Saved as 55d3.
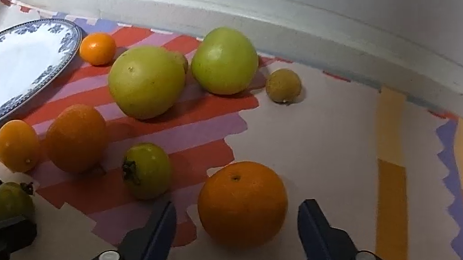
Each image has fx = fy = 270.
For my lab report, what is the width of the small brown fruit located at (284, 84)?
roughly 1.1 in
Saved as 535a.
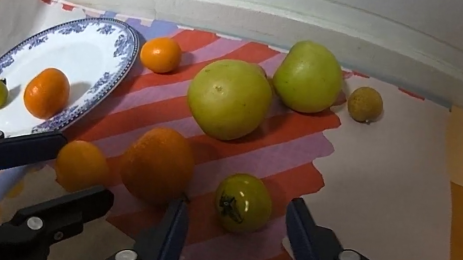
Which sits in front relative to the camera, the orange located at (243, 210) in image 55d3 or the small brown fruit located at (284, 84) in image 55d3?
the orange
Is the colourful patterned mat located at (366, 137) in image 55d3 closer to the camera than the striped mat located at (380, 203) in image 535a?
no
